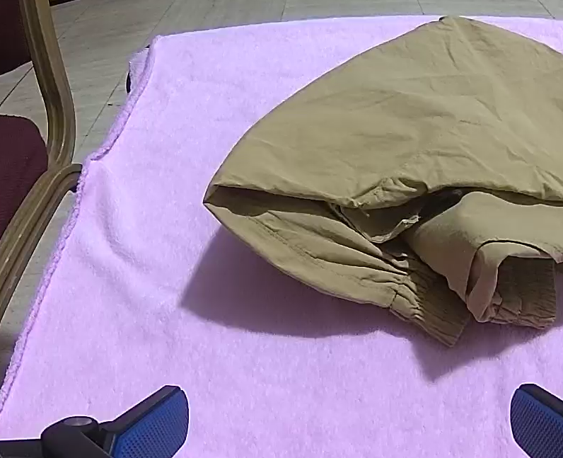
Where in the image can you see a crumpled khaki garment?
(466,149)

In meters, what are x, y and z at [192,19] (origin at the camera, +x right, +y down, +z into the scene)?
(-0.323, -0.718, 1.698)

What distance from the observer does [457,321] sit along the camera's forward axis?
0.965 feet

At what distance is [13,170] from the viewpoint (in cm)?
43.7

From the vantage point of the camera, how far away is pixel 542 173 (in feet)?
0.976

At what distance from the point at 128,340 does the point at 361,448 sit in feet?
0.545

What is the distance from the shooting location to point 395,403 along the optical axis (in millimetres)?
277

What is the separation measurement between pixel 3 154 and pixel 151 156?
0.147 meters

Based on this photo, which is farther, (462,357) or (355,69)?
(355,69)

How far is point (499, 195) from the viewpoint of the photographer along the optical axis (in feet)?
0.963

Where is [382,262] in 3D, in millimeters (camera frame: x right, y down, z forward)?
(61, 20, 314)

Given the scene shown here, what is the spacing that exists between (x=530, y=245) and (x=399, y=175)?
0.094 meters

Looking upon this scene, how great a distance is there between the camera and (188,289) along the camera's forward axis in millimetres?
356

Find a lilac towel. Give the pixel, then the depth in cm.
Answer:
[282, 368], 30.4 cm

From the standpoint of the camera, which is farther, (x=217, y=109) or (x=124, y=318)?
(x=217, y=109)

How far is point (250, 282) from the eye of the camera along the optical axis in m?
0.352

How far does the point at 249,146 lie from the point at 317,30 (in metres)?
0.353

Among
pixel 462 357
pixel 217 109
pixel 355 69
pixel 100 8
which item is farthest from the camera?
pixel 100 8

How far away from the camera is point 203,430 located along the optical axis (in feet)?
0.924
